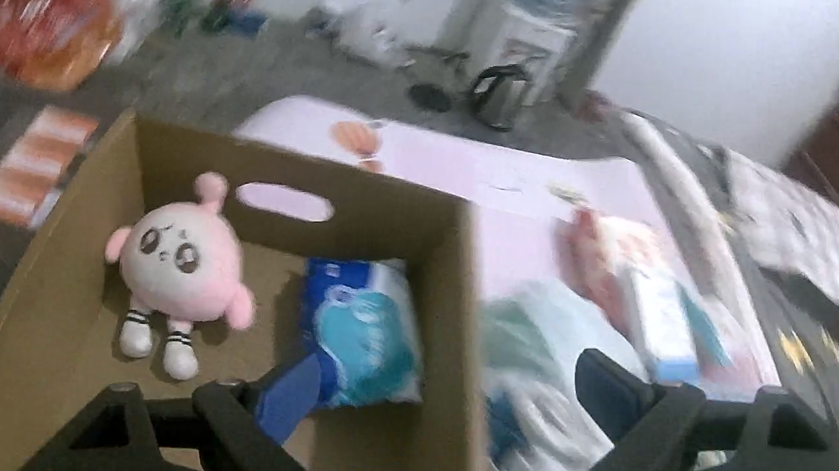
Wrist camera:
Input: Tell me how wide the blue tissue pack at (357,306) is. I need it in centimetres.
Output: Something like 8.6 cm.
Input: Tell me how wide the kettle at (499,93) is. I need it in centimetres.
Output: Something like 18.5 cm.
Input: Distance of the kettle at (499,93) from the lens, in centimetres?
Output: 156.1 cm.
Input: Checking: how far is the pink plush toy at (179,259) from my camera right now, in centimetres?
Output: 30.7 cm, roughly.
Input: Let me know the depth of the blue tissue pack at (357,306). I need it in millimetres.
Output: Somewhere near 361 mm.
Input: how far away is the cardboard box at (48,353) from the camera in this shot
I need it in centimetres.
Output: Roughly 24.2 cm.
